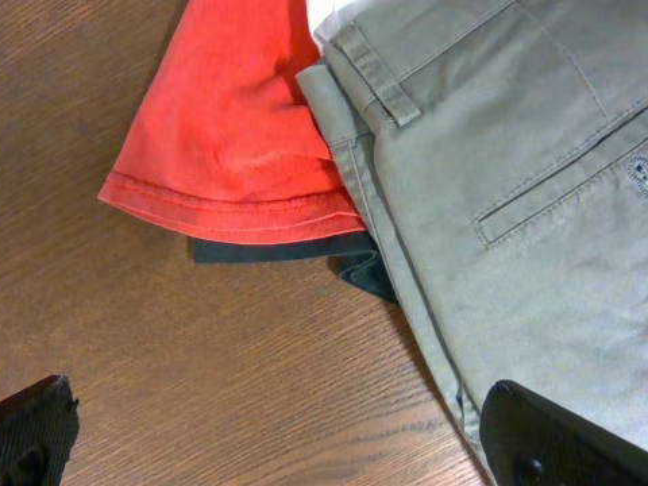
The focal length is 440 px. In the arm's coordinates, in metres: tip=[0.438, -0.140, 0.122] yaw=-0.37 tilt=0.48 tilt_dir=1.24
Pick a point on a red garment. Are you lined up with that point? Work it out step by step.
Red garment: pixel (223, 174)
Going straight down, the gripper lands at: (284, 321)
Error right in the image ≈ -0.031 m
Error up in the image ≈ 0.074 m
Image right, in the arm's axes = (cos(yaw), sin(yaw)) = (cos(-0.37), sin(-0.37)) = (0.932, -0.362)
Image up, in the arm's axes = (-sin(yaw), cos(yaw)) = (0.362, 0.932)
Move = error right * image right + error up * image up = -0.031 * (0.932, -0.362) + 0.074 * (0.362, 0.932) = (-0.002, 0.080) m
Target = tip + move = (0.438, -0.140) + (-0.002, 0.080) = (0.436, -0.060) m
Length of the move = sqrt((-0.002)^2 + 0.080^2) = 0.080 m
Lined up (within 0.02 m)? 0.080 >= 0.02, so no
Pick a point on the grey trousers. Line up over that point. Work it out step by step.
Grey trousers: pixel (515, 114)
Going straight down, the gripper lands at: (284, 321)
Error right in the image ≈ 0.098 m
Error up in the image ≈ 0.094 m
Image right, in the arm's axes = (cos(yaw), sin(yaw)) = (cos(-0.37), sin(-0.37)) = (0.932, -0.362)
Image up, in the arm's axes = (-sin(yaw), cos(yaw)) = (0.362, 0.932)
Move = error right * image right + error up * image up = 0.098 * (0.932, -0.362) + 0.094 * (0.362, 0.932) = (0.125, 0.052) m
Target = tip + move = (0.438, -0.140) + (0.125, 0.052) = (0.563, -0.088) m
Length of the move = sqrt(0.125^2 + 0.052^2) = 0.135 m
Lined up before moving (within 0.02 m)? 0.135 >= 0.02, so no
